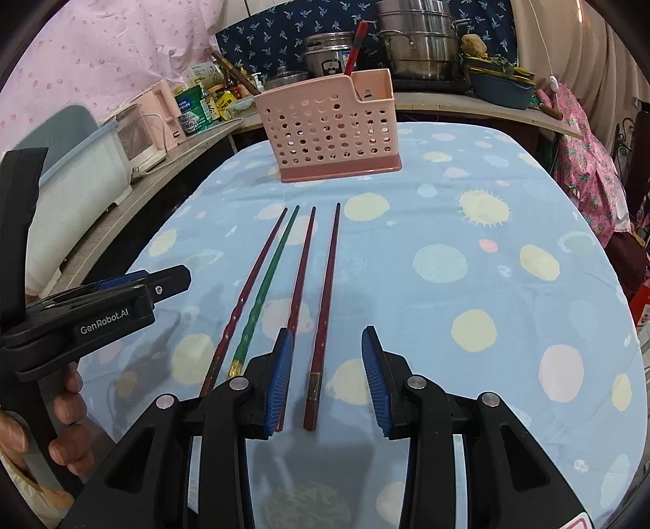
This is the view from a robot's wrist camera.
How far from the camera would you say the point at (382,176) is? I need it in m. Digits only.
0.318
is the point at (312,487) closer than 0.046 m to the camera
Nope
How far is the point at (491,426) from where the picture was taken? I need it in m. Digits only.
0.052
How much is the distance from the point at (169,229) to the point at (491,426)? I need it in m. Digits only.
0.465
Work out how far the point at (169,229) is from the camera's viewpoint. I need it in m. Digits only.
0.368
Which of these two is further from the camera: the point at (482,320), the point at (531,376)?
point at (482,320)
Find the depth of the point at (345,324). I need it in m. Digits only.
0.188
